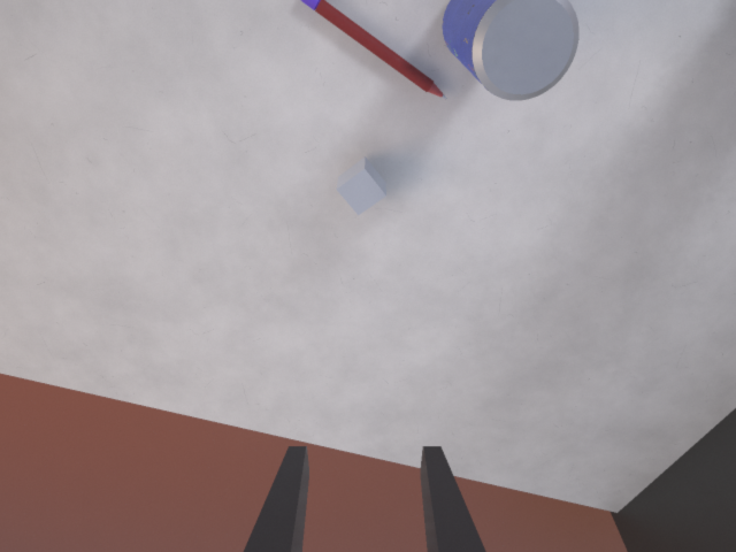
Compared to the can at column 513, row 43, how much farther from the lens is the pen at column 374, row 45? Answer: 0.114 m
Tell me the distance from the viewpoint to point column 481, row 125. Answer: 0.388 m
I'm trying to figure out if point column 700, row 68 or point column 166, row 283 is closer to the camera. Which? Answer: point column 700, row 68
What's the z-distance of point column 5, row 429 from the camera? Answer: 1.758 m
